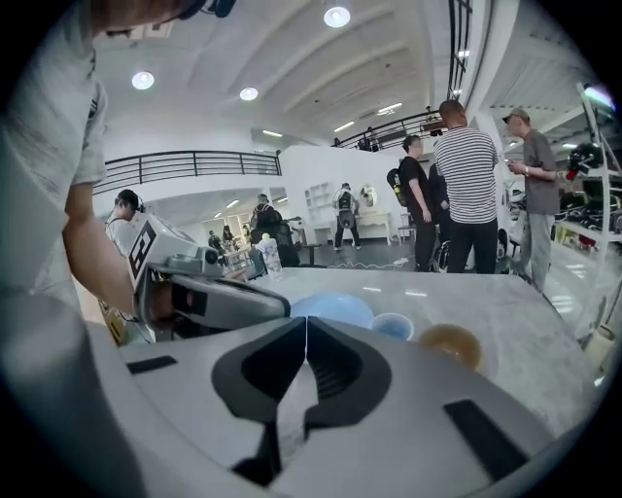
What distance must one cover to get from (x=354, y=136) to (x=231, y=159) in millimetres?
4610

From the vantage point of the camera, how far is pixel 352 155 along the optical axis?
3.666 metres

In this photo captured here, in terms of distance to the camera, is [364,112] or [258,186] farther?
[364,112]

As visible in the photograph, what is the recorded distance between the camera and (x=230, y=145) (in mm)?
4138

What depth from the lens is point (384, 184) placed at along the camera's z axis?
11.244ft

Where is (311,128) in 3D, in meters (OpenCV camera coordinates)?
(0.138, -6.181, 6.609)

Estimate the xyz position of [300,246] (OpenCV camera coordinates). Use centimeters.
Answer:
(-26.5, 5.6, 474.6)

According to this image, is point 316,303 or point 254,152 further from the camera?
point 254,152

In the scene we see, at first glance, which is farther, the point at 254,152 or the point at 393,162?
the point at 254,152

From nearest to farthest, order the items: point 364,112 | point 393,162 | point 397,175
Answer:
1. point 397,175
2. point 393,162
3. point 364,112

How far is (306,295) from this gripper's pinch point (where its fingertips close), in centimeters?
46.5

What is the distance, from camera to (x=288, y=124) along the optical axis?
572.8 centimetres

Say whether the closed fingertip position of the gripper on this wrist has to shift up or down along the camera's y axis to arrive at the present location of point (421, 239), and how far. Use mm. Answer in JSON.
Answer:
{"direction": "up", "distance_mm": 115}

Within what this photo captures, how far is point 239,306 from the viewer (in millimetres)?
109

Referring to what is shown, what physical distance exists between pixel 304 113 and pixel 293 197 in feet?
15.034

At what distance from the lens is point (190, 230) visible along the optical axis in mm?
5335

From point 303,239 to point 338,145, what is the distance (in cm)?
420.5

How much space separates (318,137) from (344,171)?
4.995 meters

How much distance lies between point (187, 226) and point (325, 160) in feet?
20.044

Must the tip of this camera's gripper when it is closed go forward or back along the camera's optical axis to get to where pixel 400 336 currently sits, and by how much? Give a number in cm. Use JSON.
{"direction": "forward", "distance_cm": 10.8}

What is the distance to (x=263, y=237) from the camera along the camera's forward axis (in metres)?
0.710

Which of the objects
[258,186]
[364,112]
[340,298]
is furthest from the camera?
[364,112]

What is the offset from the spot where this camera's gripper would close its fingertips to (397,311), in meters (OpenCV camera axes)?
(0.246, 0.129, 0.236)

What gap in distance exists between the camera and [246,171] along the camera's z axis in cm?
456.9

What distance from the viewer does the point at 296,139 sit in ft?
20.712

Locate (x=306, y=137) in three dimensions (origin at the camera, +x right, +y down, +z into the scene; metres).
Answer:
(-0.116, -5.479, 6.506)

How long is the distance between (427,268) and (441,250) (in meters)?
0.315
